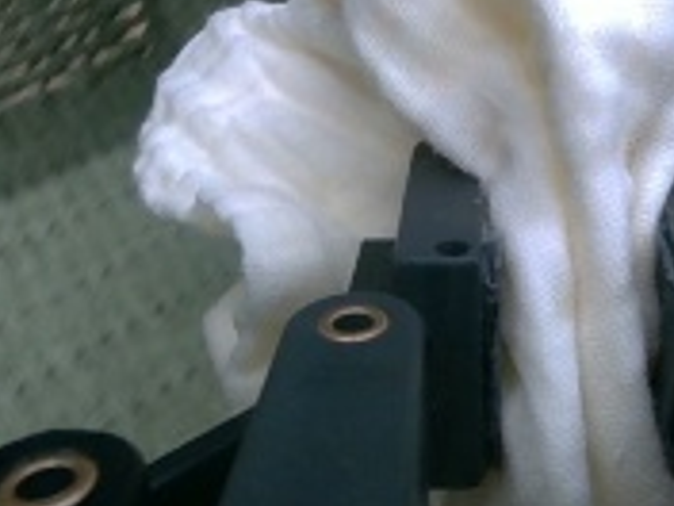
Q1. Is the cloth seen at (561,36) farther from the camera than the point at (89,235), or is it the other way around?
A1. the point at (89,235)

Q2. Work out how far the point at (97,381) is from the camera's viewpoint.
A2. ~29 centimetres

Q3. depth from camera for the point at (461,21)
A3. ~9 centimetres

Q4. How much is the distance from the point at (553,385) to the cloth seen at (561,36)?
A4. ~4 centimetres

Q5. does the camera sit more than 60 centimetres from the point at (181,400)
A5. nope

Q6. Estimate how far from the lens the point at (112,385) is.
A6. ~29 centimetres

